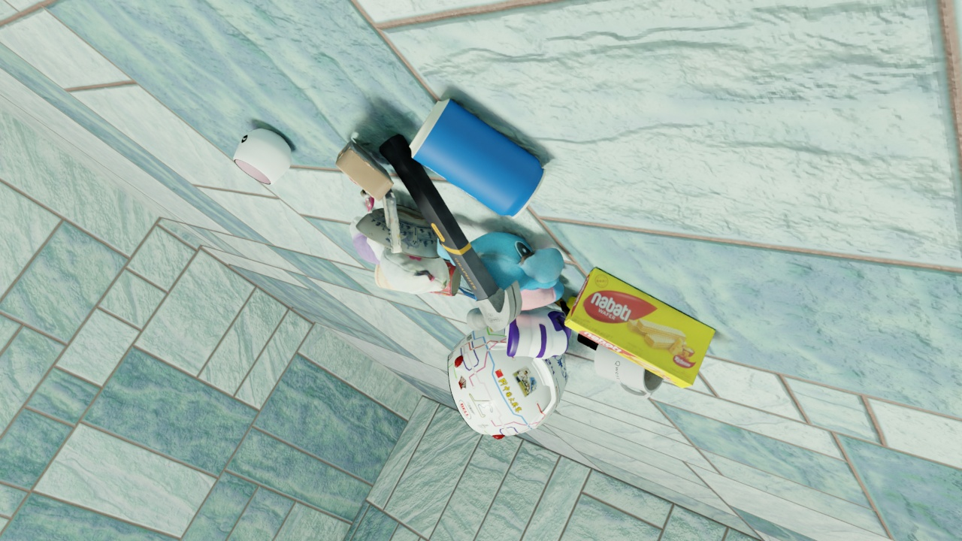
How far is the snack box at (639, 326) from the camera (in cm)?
101.0
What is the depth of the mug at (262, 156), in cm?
119.7
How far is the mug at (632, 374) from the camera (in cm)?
120.5
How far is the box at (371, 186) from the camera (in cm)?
95.9
